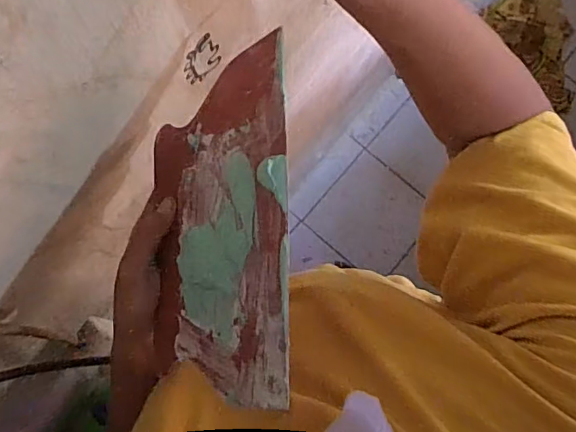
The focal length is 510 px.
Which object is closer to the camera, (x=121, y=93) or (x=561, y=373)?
(x=561, y=373)

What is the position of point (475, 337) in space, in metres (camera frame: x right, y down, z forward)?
(0.099, 0.065, 0.273)

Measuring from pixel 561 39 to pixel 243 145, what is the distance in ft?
5.341

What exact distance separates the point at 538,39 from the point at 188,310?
163.4 cm

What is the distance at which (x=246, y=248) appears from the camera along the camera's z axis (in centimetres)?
29.3

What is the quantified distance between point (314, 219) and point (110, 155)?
119.8 centimetres

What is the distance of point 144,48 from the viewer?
0.317 metres

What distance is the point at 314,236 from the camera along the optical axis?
1560mm

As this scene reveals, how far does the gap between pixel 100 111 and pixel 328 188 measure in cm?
126.7

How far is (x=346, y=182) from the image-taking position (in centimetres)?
159.1

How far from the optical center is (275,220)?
0.277 metres

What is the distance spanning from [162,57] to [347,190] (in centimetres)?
127.9

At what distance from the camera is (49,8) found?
9.01 inches

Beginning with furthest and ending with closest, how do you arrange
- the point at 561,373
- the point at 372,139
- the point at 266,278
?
the point at 372,139 → the point at 266,278 → the point at 561,373

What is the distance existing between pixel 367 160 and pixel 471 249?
1311mm

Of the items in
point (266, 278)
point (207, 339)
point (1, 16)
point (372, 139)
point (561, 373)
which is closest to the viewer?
point (1, 16)

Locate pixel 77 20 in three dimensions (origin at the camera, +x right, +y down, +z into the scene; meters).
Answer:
(-0.102, -0.095, 0.249)

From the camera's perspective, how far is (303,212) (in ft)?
5.063

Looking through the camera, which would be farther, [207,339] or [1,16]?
[207,339]

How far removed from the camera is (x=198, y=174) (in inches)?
13.64

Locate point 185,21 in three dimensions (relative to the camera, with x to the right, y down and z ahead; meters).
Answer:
(-0.067, -0.128, 0.338)

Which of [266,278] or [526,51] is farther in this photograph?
[526,51]

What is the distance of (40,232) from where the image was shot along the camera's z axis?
0.374 meters
